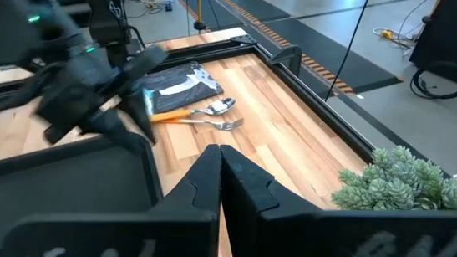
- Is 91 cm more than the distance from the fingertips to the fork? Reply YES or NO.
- YES
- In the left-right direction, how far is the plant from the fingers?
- right: 19.0 cm
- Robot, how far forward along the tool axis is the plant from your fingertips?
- 12.4 cm
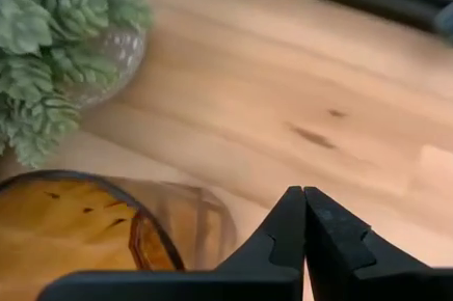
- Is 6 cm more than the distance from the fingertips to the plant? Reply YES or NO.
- NO
